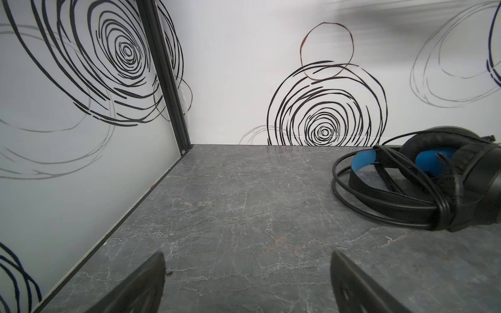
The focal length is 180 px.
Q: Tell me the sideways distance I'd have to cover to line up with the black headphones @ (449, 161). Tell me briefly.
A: 10.5 in right or so.
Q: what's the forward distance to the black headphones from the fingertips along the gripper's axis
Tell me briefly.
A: 5.5 in forward.
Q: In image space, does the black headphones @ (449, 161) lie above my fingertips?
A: Yes.
